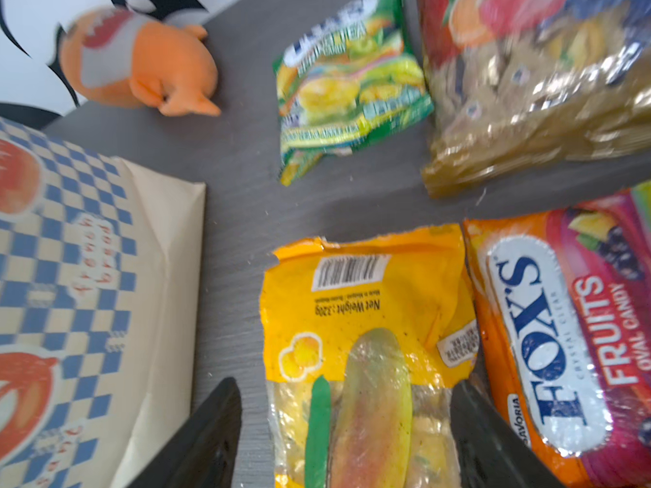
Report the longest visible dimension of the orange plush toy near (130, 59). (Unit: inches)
6.5 inches
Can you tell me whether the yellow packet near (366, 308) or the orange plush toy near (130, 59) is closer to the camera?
the yellow packet
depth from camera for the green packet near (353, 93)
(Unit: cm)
25.4 centimetres
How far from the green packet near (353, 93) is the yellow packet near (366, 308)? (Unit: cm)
15.8 centimetres
